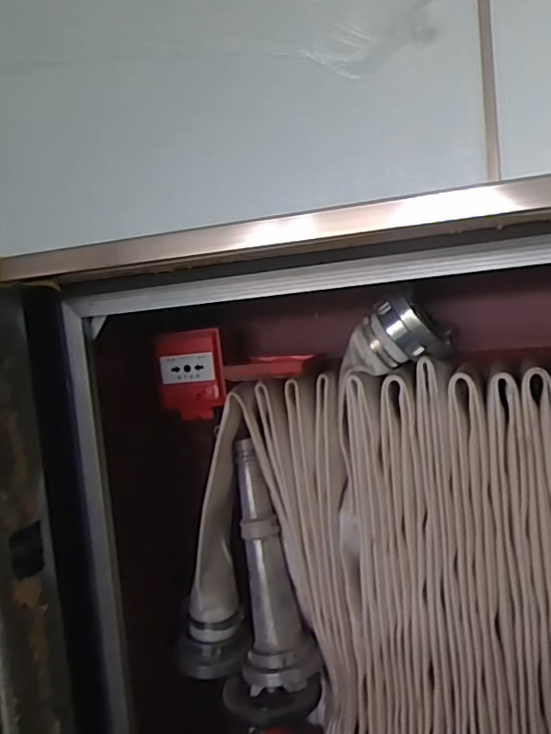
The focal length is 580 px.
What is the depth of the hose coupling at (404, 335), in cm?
66.4
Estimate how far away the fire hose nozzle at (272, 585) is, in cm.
76.0
